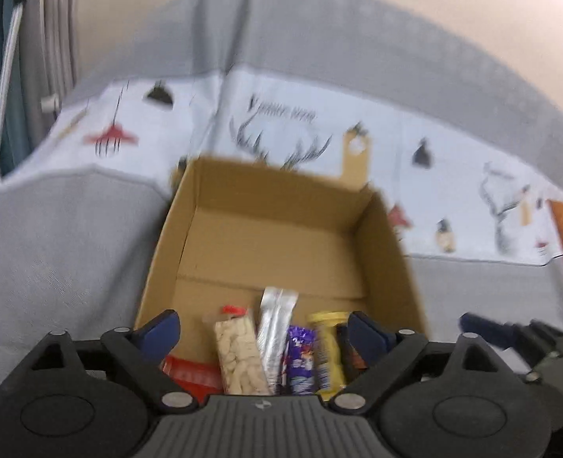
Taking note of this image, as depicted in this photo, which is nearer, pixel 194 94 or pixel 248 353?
pixel 248 353

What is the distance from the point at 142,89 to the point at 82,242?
34.9cm

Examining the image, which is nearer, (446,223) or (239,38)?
(239,38)

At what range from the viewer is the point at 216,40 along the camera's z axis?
1.604 ft

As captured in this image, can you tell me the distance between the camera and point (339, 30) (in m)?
0.514

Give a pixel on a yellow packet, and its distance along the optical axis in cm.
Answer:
(327, 347), 30.9 cm

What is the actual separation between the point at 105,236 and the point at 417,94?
0.654m

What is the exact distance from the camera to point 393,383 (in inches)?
2.61

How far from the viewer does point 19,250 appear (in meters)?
0.187

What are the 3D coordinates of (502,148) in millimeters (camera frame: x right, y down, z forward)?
(628, -236, 638)

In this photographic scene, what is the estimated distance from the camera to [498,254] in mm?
620

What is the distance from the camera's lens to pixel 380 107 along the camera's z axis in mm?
558

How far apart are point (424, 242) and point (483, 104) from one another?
0.436m

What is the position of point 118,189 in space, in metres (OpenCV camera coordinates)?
(-0.176, -0.045, 0.284)

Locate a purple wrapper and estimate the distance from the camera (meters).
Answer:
[301, 359], 0.295 meters

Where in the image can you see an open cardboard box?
[285, 173]

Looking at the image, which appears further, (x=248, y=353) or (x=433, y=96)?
(x=433, y=96)

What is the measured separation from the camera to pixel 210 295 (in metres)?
0.363

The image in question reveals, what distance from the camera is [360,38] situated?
523mm

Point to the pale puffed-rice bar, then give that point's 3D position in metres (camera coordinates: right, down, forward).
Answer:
[240,359], at (-0.039, 0.125, 0.264)

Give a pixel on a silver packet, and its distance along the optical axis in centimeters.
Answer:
(275, 327), 31.9 centimeters

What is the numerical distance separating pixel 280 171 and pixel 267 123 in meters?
0.155
